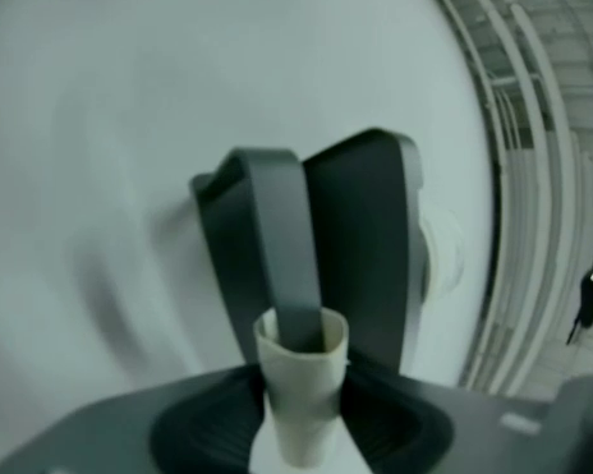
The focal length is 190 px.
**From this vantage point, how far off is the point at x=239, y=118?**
13.1 centimeters

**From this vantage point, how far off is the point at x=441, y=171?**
34.3 centimeters

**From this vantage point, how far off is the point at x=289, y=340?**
7.0 centimeters

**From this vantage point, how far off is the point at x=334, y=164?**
10.8 centimeters

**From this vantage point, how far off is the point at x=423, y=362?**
39.7 centimeters

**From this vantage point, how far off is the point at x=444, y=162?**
35.3 centimeters

